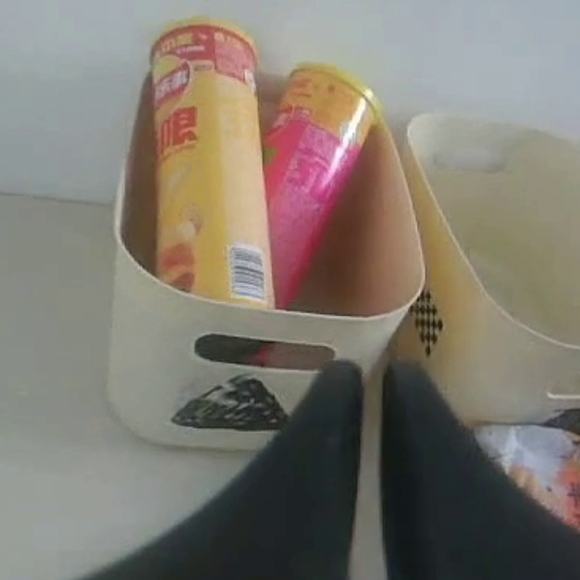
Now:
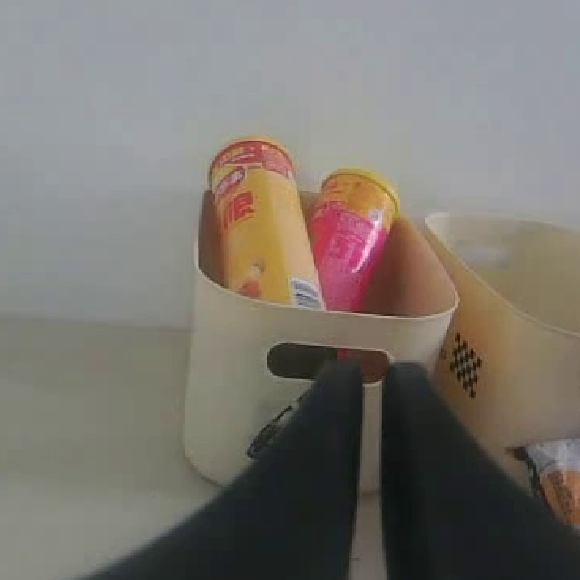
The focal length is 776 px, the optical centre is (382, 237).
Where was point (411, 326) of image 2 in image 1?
[363, 325]
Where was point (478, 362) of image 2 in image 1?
[438, 323]
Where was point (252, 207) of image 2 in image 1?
[194, 132]
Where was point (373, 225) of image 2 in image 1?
[342, 141]
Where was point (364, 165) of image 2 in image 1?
[341, 56]
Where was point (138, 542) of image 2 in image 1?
[48, 512]
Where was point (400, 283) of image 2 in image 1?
[367, 207]
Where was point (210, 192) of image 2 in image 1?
[151, 79]
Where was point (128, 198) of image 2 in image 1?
[54, 71]
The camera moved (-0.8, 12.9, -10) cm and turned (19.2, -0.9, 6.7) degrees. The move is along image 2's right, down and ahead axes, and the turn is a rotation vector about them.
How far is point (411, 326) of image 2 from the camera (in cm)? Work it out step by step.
Match in image 1: (363, 325)
Lens distortion: small
With the camera's turn undone = (363, 325) rotated by (-19.2, 0.9, -6.7) degrees = (402, 610)
Disparity in y = 610 - 326 = 284 px
Pixels from centre = 610 - 237 = 373 px
Depth = (focal length × move down - pixels from centre × move ahead) / disparity = (776 × 12.9 - 373 × (-10)) / 284 = (10010.4 - (-3730)) / 284 = 13740.4 / 284 = 48.4 cm
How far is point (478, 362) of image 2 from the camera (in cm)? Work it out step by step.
Match in image 1: (438, 323)
Lens distortion: small
With the camera's turn undone = (438, 323) rotated by (-19.2, 0.9, -6.7) degrees = (484, 598)
Disparity in y = 598 - 362 = 236 px
Pixels from centre = 598 - 237 = 361 px
Depth = (focal length × move down - pixels from centre × move ahead) / disparity = (776 × 12.9 - 361 × (-10)) / 236 = (10010.4 - (-3610)) / 236 = 13620.4 / 236 = 57.7 cm
